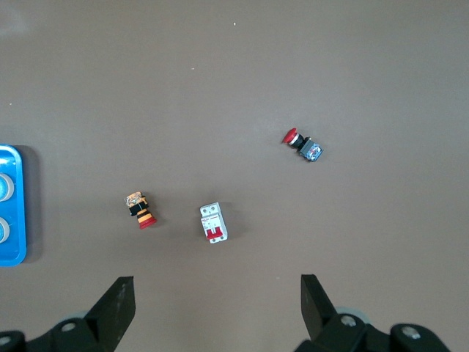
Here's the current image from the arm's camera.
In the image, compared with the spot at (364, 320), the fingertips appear higher.
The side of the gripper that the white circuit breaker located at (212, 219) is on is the left.
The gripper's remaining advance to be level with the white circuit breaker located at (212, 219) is 16 inches.
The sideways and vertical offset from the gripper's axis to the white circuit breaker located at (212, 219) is 1 inch to the left and 3 inches down.
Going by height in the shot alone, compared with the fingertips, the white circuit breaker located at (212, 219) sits higher.
